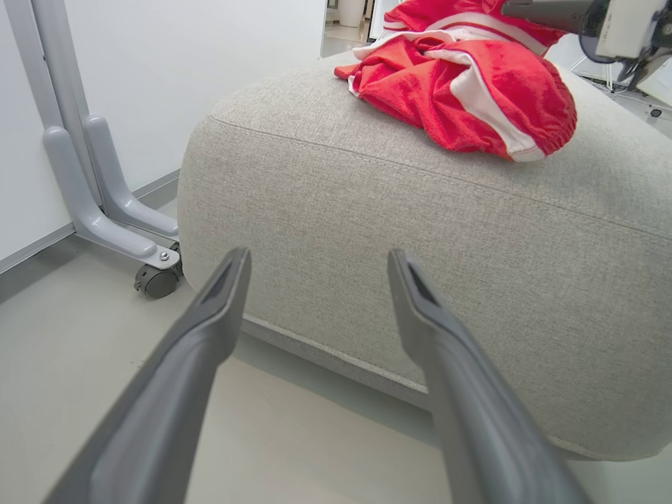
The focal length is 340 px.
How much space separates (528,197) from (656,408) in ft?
0.675

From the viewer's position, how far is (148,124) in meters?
0.618

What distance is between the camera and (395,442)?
43.3 cm

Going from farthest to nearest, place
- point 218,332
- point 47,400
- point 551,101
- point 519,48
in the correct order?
1. point 47,400
2. point 519,48
3. point 551,101
4. point 218,332

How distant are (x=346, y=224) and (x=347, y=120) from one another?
3.74 inches

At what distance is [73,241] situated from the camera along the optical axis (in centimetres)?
59.5

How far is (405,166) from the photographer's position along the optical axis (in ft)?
0.917

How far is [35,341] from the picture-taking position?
43.8 cm

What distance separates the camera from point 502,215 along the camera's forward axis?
266 mm

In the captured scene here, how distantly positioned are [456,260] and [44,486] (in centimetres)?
46.1

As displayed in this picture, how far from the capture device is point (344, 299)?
1.074 feet

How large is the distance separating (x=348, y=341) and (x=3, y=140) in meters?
0.512

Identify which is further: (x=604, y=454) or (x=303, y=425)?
(x=303, y=425)

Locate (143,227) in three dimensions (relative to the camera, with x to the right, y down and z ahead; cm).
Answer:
(-33.9, -4.3, 57.8)

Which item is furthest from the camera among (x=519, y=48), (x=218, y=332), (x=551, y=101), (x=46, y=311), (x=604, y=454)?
(x=46, y=311)

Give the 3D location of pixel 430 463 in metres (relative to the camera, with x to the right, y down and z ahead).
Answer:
(0.112, 0.253, 0.420)

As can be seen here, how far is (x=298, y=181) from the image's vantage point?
0.964 ft

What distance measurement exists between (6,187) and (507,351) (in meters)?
0.631

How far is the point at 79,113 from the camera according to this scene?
48.4 centimetres

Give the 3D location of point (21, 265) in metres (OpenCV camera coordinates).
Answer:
(-0.540, 0.025, 0.535)

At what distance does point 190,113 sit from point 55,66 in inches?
11.39

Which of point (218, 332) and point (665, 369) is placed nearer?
point (218, 332)
